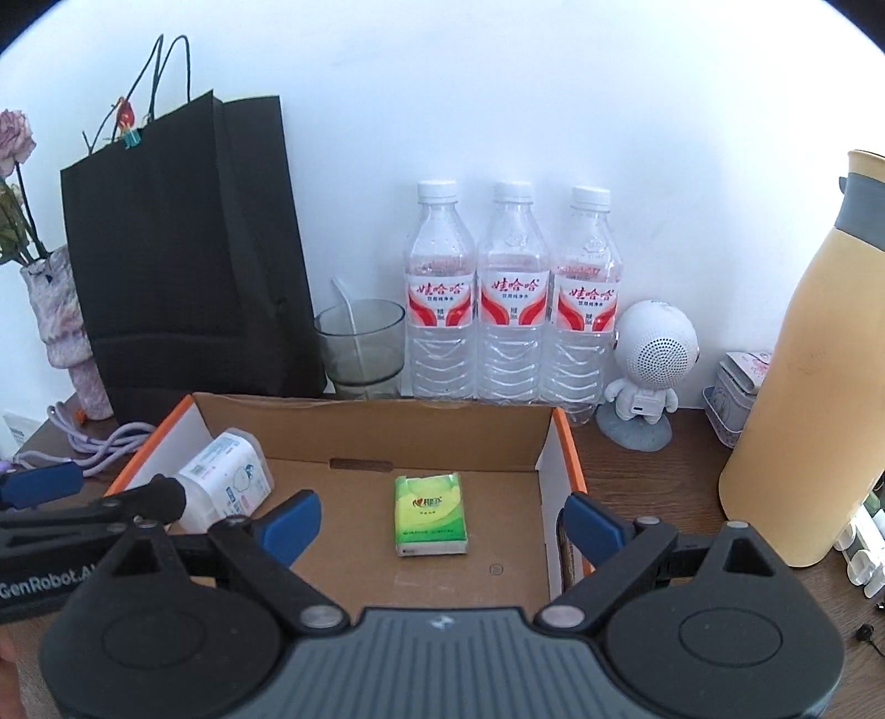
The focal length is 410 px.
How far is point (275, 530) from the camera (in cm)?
10.0
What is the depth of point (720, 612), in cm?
4.9
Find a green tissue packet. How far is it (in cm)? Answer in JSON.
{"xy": [430, 515], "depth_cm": 28.7}
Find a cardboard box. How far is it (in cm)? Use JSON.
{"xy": [376, 426], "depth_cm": 33.4}
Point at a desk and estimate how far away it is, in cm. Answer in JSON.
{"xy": [653, 476], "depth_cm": 33.8}
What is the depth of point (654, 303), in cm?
33.5
